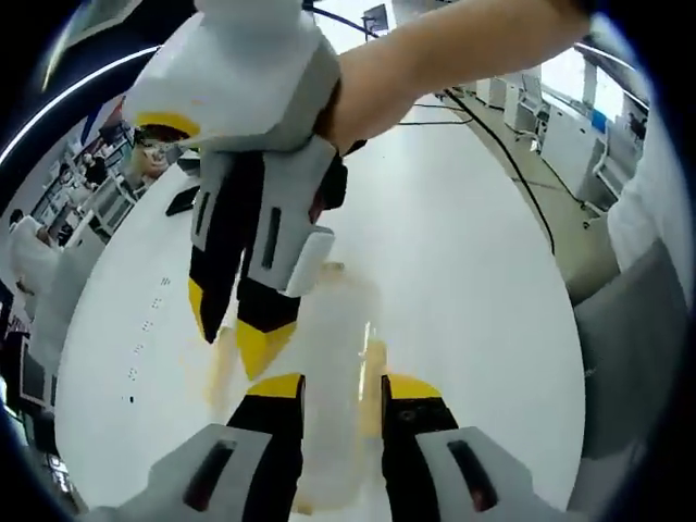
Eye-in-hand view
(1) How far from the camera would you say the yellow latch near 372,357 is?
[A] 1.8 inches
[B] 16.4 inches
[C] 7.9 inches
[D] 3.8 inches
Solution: [C]
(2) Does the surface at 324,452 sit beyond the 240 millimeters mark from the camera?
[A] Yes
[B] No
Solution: [B]
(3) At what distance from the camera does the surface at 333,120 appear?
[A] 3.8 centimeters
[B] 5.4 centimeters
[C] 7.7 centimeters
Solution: [C]
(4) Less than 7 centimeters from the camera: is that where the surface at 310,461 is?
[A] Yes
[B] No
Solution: [B]
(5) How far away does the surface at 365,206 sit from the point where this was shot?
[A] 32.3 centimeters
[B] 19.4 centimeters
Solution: [A]
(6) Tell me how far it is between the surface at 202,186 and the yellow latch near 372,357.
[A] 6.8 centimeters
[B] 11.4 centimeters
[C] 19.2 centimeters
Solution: [C]
